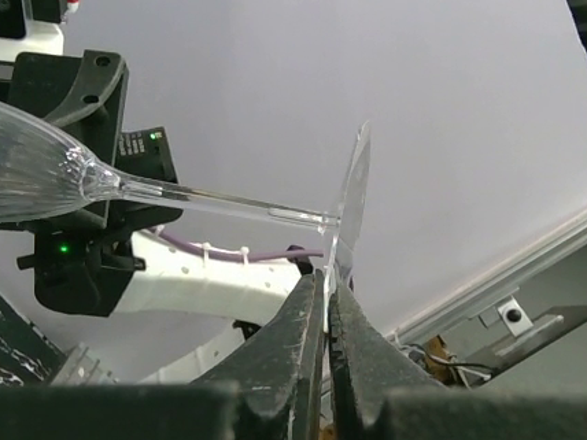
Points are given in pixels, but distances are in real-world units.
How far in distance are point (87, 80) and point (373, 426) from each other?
11.83 inches

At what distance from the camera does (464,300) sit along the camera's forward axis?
2.908 ft

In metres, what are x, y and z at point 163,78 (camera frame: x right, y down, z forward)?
(-0.182, -0.200, 0.773)

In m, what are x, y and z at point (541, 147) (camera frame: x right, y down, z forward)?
(0.397, -0.116, 0.833)

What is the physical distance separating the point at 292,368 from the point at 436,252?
83.4 cm

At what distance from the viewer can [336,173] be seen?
82.7cm

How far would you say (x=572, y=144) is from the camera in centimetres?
83.6

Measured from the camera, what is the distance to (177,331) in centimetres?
92.4

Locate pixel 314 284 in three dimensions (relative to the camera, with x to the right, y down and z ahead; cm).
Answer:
(0.6, 1.6, 13.7)

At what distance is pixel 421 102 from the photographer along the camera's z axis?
795 mm

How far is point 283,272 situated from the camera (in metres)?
0.539

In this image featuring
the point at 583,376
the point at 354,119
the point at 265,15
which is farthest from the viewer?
the point at 583,376

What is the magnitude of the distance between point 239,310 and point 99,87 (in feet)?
0.901

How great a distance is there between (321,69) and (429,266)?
0.369 meters

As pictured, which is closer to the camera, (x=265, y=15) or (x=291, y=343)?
(x=291, y=343)

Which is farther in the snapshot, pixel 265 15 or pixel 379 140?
pixel 379 140

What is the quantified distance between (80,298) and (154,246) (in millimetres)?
73

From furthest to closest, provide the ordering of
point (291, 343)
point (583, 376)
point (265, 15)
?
point (583, 376) → point (265, 15) → point (291, 343)

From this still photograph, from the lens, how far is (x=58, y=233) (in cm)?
40.4

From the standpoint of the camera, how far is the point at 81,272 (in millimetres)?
401

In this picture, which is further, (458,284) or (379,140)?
(458,284)

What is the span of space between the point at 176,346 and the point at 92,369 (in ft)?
0.449

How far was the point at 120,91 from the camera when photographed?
12.24 inches
